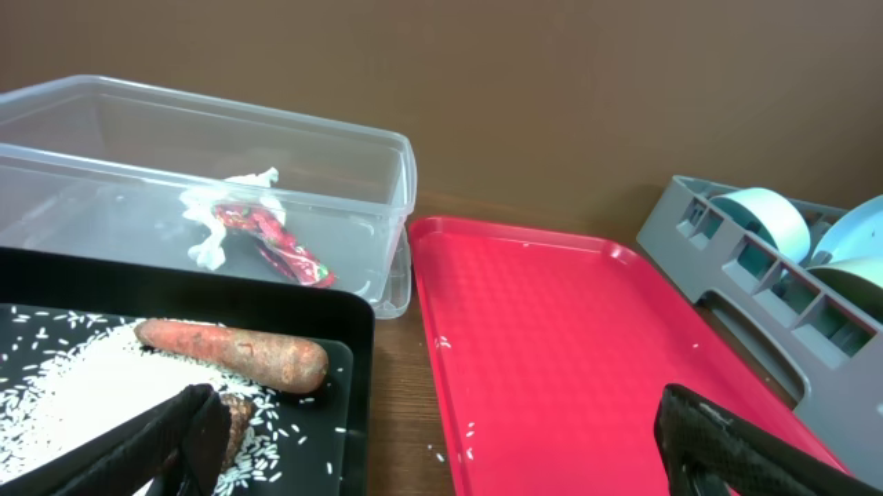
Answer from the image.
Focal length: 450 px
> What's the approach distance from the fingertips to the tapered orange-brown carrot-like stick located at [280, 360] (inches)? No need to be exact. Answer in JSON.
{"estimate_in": 6}
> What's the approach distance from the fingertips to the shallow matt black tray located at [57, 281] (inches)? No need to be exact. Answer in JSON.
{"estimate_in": 7}
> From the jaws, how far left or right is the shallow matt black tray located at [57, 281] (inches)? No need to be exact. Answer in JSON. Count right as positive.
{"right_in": -10}
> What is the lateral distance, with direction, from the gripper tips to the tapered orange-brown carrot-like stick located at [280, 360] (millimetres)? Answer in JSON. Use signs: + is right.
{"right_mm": -99}
